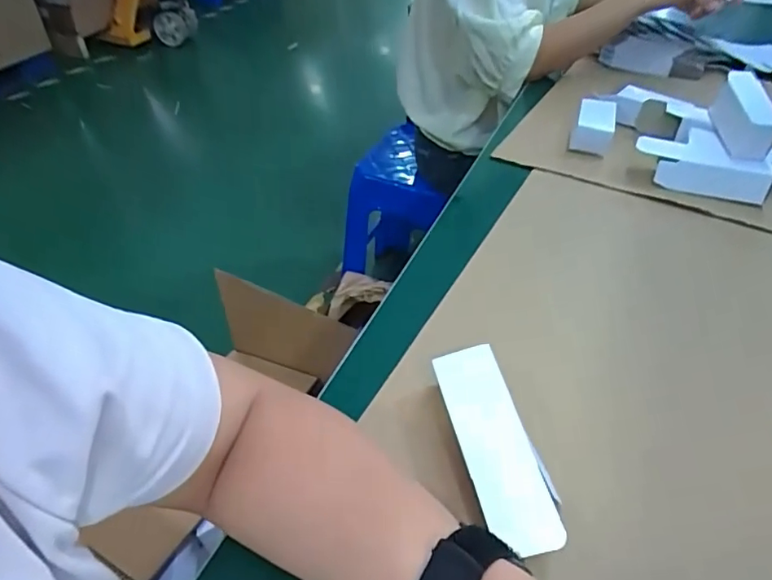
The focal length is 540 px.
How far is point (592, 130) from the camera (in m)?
0.647
